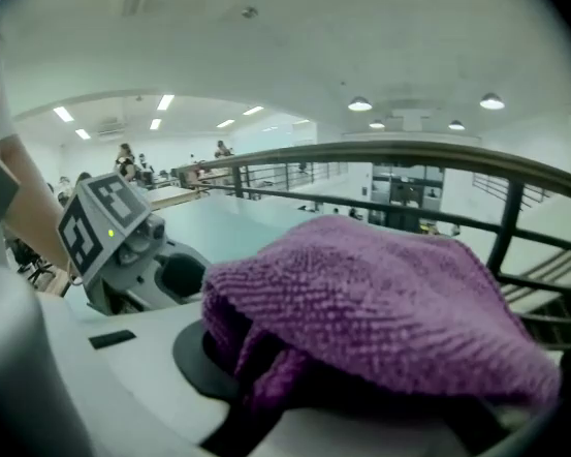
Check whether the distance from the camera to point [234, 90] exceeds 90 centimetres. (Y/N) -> Y
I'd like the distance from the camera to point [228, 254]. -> 38 centimetres
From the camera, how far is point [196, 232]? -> 50 centimetres
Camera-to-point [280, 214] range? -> 63 centimetres
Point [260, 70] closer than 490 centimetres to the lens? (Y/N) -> Y
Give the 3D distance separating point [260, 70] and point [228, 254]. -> 347 centimetres
